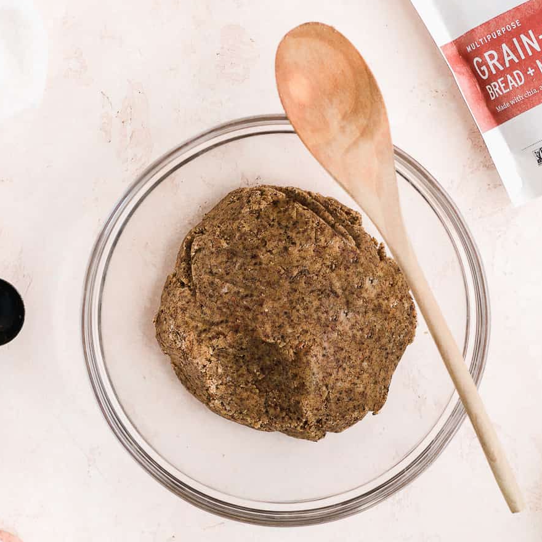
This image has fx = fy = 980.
Question: Is the glass bowl at 219,441 small enough across to fit a 120 mm opening?
Answer: no

Question: Find the true width of the brown dough. Use millimetres. A rough figure will do.
Answer: 132 mm

Question: What is the distance between the camera and the wooden spoon at 372,182? Use millimetres. A rough figure will do.
Answer: 512 mm

Question: The wooden spoon handle at 458,372 is bigger or the wooden spoon at 372,182 is bigger?
Answer: the wooden spoon

